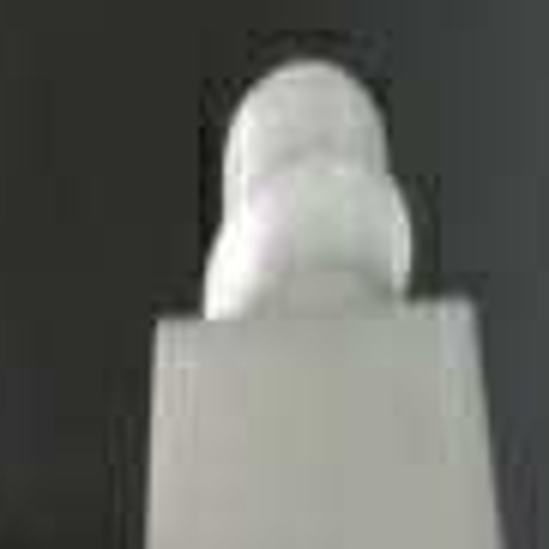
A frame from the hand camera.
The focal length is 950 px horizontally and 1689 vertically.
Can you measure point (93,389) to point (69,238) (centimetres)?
About 1.8cm apart.
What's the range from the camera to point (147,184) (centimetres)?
It's 18.9cm away.
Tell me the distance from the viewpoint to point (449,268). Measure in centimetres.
Estimated at 19.4cm.
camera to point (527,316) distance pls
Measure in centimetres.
Close to 19.7cm.
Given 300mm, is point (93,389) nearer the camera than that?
yep
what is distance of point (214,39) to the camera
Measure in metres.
About 0.187m.
